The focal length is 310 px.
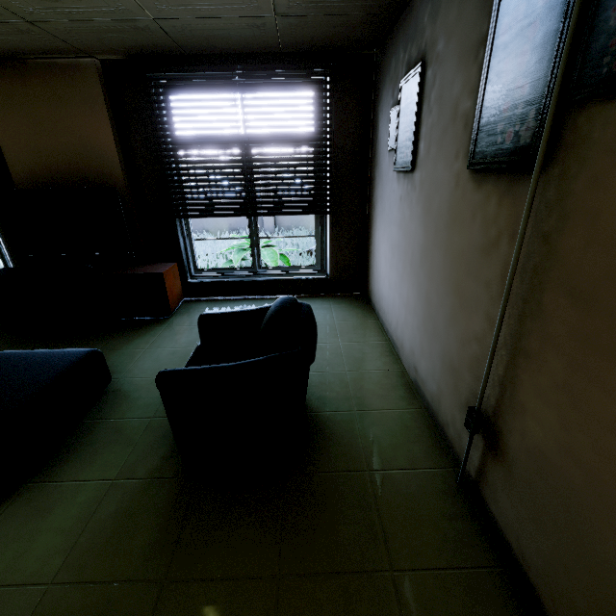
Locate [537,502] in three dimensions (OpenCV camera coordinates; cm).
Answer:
(89, 76, 120)

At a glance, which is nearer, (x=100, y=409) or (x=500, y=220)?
(x=500, y=220)

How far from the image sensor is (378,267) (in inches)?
143

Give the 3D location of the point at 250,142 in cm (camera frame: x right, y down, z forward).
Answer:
(-67, -194, 362)

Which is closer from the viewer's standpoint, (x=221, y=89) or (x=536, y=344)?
(x=536, y=344)

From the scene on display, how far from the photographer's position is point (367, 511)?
160cm

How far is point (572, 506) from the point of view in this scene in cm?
104

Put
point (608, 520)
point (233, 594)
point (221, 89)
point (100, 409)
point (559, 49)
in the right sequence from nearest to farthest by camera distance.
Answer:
point (608, 520) < point (559, 49) < point (233, 594) < point (100, 409) < point (221, 89)

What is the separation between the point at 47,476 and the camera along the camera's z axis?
72.3 inches

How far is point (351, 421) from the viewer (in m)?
2.19

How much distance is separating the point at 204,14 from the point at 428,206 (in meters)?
2.37

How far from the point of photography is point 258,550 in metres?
1.45

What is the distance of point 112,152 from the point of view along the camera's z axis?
11.8 feet

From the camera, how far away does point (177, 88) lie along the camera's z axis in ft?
11.1

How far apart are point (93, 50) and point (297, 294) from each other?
3409 millimetres

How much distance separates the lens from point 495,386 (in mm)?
1443

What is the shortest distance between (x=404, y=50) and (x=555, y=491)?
3.11 meters

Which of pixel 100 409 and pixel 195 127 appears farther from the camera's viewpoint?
pixel 195 127

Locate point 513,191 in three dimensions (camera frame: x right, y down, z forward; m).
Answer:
(0.85, -0.48, 1.28)

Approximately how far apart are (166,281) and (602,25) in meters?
3.80

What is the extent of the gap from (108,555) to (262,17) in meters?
3.77

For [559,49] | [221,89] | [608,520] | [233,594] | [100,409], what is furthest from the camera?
[221,89]

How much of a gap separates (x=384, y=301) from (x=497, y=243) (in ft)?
6.64
